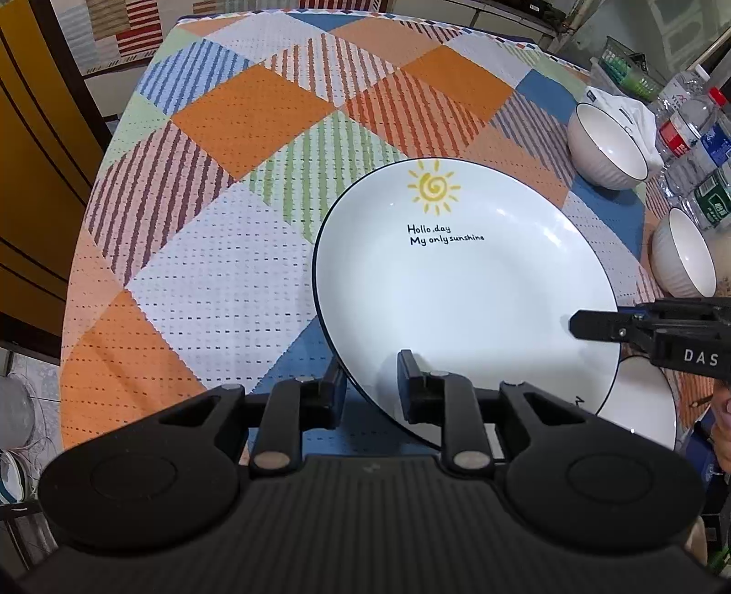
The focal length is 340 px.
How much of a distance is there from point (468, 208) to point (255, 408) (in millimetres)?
186

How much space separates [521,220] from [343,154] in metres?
0.15

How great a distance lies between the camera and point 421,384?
0.10 m

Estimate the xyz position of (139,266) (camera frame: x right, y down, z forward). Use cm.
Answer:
(-16.8, -1.3, 20.8)

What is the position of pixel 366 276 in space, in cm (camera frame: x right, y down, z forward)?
(-0.2, -0.4, 18.6)

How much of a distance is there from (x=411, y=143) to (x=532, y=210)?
0.13 meters

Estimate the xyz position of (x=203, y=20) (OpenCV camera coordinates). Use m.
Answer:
(-0.246, -0.387, 0.345)

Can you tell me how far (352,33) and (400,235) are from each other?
1.145 feet

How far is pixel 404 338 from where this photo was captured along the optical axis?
0.587ft

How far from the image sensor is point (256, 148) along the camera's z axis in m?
0.27

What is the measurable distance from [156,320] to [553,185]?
38.2cm

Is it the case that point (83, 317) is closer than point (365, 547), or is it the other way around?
point (365, 547)

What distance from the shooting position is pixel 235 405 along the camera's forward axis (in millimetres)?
82

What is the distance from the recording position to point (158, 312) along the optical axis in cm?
19.9

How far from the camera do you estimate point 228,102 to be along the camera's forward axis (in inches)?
11.10

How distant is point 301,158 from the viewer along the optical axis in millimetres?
268

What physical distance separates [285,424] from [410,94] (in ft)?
1.16

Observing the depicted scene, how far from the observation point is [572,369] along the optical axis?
0.18 metres

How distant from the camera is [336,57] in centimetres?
33.7

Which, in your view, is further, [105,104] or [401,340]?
[105,104]

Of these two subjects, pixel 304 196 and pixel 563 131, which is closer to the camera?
pixel 304 196

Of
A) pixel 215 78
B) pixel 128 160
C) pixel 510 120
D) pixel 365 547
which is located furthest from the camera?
pixel 510 120

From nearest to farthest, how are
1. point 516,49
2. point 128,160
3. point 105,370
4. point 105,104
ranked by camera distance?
point 105,370
point 128,160
point 516,49
point 105,104
